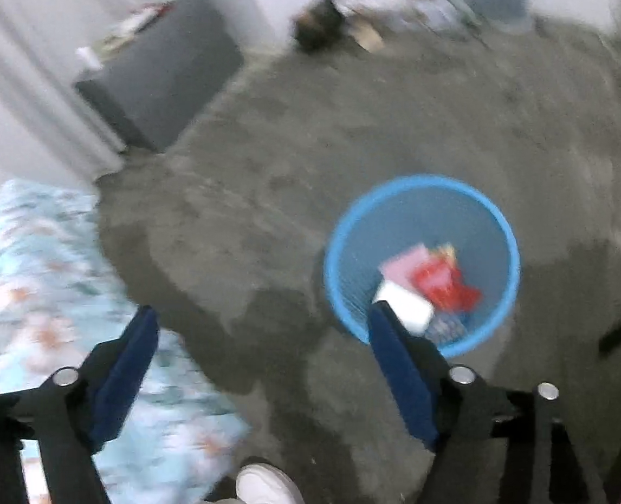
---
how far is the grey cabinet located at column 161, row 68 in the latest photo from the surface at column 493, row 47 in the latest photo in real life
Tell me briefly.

Straight line: 44.3 inches.

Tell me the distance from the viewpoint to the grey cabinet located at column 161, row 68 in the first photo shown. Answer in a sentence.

Its depth is about 36.3 inches.

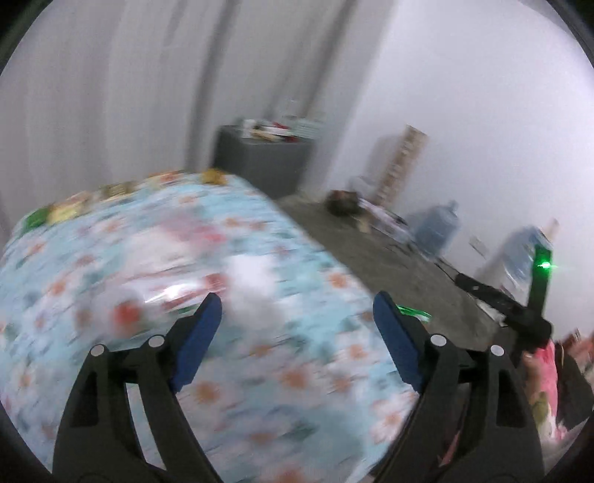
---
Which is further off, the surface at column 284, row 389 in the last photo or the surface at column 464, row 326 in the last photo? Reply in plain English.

The surface at column 464, row 326 in the last photo, by depth.

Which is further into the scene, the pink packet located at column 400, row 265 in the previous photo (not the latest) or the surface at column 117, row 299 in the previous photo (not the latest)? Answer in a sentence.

The pink packet located at column 400, row 265 in the previous photo (not the latest) lies farther out.

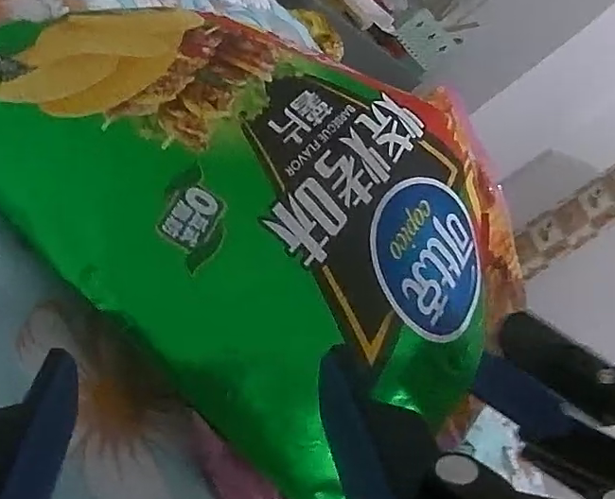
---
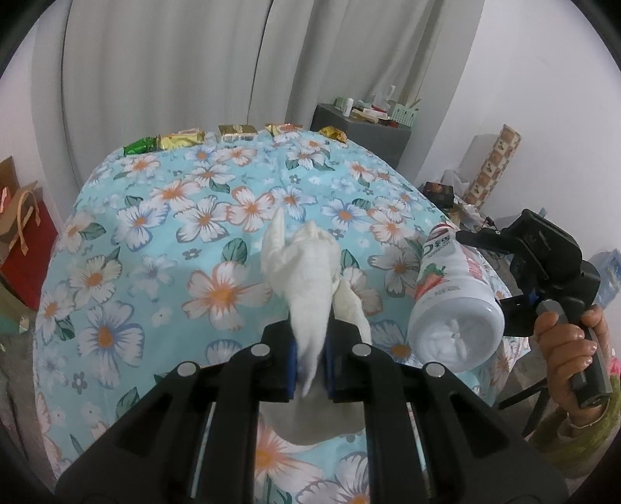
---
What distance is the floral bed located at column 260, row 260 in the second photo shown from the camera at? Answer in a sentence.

The camera is 13.0 inches from the floral bed located at column 260, row 260 in the second photo shown.

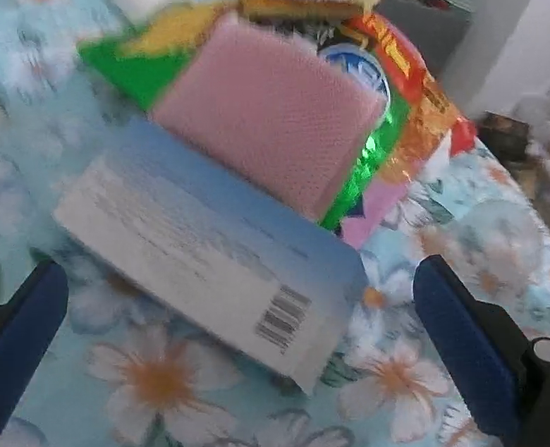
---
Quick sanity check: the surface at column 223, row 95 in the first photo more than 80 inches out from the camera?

no

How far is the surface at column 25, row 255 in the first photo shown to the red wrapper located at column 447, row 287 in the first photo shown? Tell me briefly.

approx 20.5 inches

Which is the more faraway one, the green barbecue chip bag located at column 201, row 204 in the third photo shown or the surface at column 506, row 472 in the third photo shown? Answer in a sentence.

The surface at column 506, row 472 in the third photo shown is further.

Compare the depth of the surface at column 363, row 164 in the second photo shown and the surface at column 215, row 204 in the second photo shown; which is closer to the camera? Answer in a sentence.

The surface at column 215, row 204 in the second photo shown is the nearer one.

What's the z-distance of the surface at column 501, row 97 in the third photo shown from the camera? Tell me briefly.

Depth: 61.4 inches.

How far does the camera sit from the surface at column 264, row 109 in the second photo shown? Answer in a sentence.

The depth is 51.2 inches.

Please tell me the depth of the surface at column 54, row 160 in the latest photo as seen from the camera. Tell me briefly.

Roughly 9.6 inches from the viewpoint.

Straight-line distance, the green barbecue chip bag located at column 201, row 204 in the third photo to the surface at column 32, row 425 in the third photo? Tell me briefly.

Looks like 3.5 inches.

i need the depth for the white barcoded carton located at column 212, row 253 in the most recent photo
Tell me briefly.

Approximately 8.2 inches.

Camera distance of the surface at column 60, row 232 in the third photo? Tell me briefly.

Approximately 5.7 inches.

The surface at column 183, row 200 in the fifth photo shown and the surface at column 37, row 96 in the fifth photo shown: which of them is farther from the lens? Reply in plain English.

The surface at column 37, row 96 in the fifth photo shown, I'd say.

